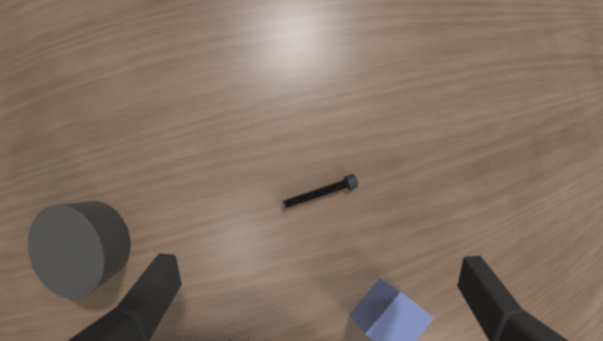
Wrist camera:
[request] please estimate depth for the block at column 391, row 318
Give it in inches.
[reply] 6.0
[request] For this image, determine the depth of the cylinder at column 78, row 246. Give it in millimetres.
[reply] 121
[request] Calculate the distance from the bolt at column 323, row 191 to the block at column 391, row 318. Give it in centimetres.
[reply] 7.2
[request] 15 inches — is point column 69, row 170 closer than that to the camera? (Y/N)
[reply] Y
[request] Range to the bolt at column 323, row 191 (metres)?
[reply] 0.171
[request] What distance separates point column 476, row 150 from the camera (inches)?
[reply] 7.6
